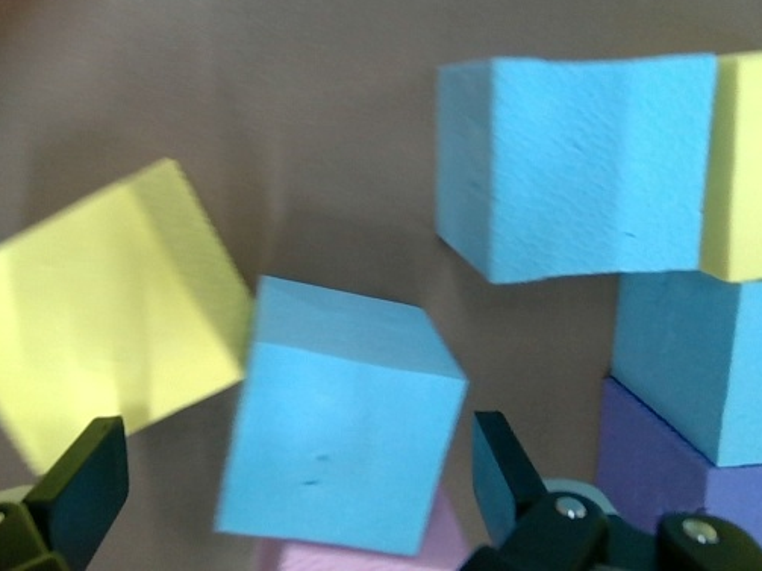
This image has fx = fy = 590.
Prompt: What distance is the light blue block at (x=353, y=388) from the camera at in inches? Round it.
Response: roughly 6 inches

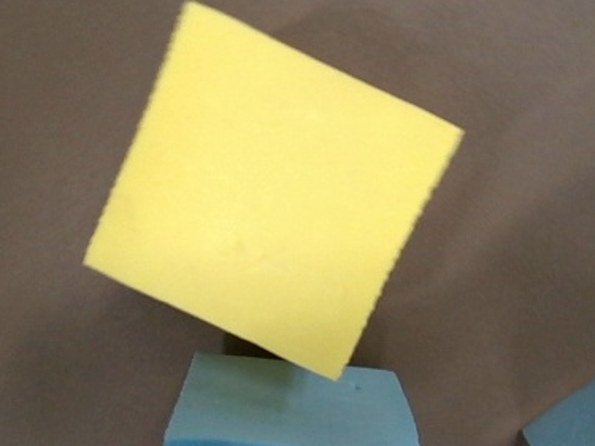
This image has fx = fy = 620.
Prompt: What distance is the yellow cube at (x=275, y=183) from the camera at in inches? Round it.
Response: roughly 5 inches

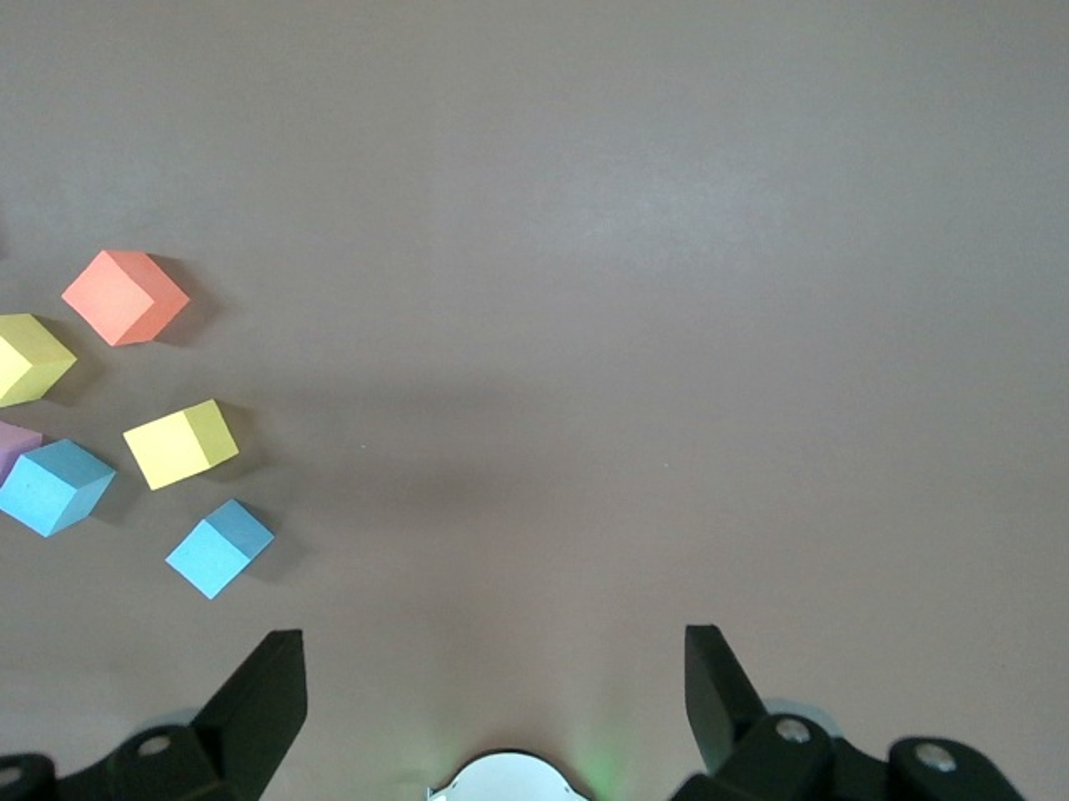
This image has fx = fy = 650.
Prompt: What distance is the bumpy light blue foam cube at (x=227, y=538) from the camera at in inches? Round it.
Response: roughly 24 inches

